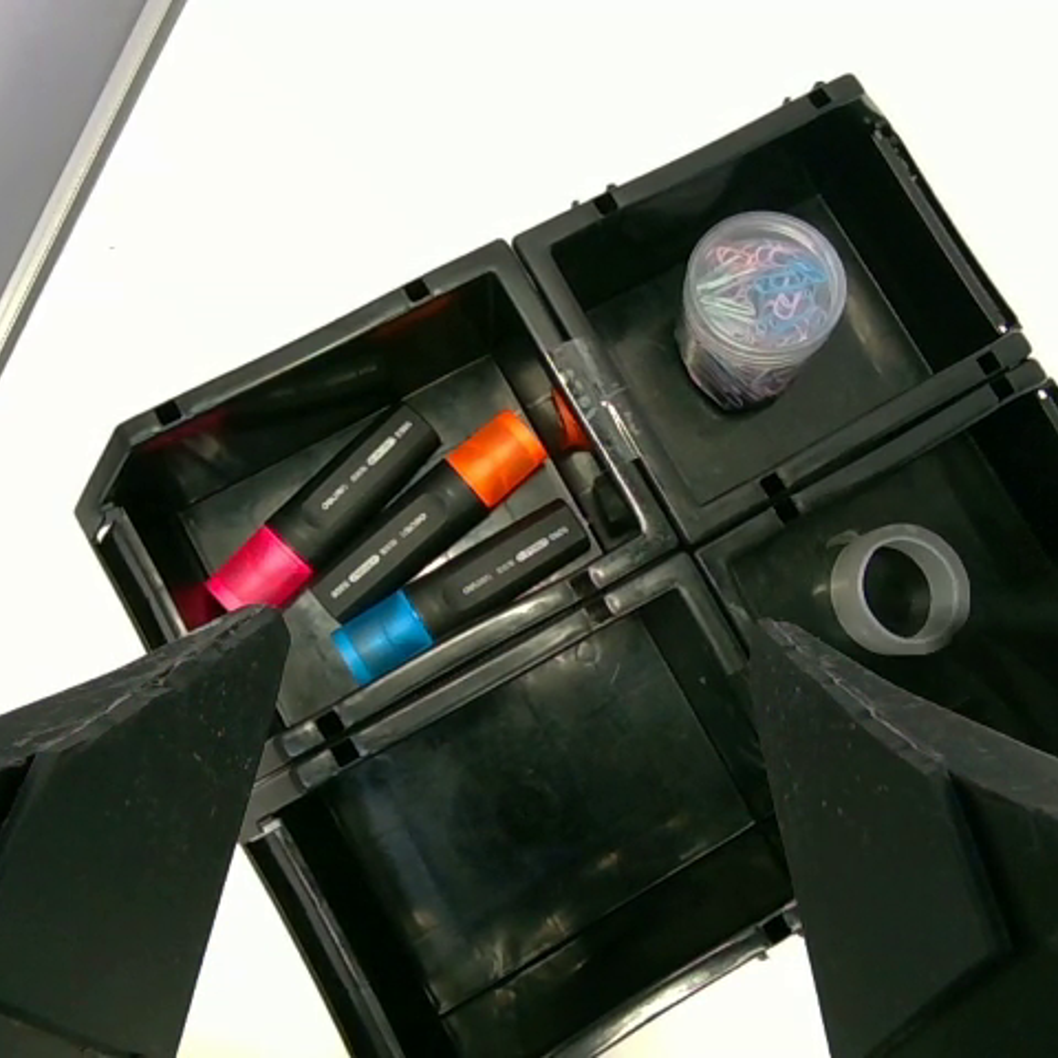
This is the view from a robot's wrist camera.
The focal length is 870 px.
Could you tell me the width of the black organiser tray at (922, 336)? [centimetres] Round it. 12
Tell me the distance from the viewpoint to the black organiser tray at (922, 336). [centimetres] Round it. 37
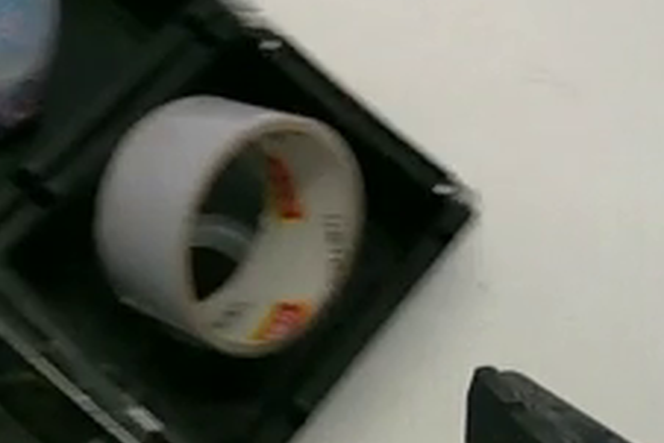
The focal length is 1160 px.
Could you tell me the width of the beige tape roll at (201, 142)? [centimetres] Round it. 10
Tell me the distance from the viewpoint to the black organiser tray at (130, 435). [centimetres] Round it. 36
